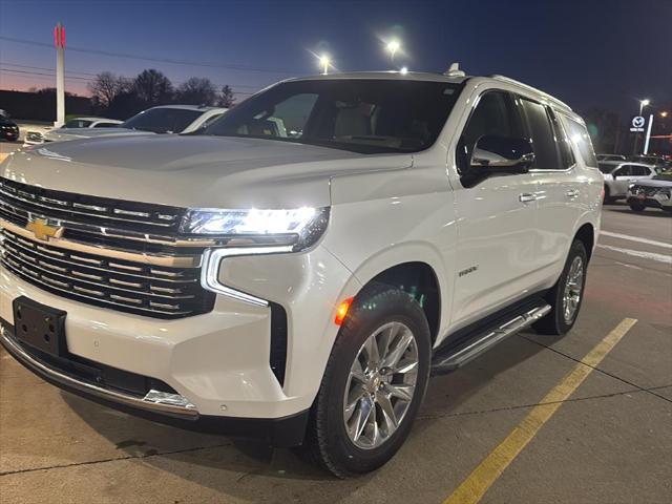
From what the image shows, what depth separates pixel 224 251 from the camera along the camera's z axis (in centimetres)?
239

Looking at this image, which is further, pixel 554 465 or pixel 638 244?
pixel 638 244

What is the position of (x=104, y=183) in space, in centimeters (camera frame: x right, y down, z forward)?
(-96, -29, 255)

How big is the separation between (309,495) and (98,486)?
3.23 ft

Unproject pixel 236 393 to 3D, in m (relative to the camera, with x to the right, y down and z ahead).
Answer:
(-0.40, 0.56, 2.45)

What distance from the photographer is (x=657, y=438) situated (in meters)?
3.72

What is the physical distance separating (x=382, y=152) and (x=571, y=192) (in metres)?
2.36

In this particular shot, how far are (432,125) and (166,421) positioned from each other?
2266 millimetres

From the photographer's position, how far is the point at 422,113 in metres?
3.84

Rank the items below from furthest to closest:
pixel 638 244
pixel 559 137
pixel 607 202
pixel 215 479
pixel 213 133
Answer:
pixel 607 202
pixel 638 244
pixel 559 137
pixel 213 133
pixel 215 479

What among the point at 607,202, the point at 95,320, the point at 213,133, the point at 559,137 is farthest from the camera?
the point at 607,202

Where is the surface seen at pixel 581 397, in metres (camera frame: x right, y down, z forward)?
(1.71, 1.01, 4.28)

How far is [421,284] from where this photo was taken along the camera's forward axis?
3393mm

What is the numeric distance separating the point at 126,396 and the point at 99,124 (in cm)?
1380

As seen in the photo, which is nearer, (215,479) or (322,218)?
(322,218)

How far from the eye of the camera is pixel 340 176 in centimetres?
273

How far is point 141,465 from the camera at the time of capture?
3062mm

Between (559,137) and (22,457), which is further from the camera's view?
(559,137)

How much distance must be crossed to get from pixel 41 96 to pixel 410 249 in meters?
76.4

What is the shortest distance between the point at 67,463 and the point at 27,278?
3.09 ft

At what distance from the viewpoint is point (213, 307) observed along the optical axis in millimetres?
2408

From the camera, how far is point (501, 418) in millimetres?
3873

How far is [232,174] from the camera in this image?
2527 millimetres
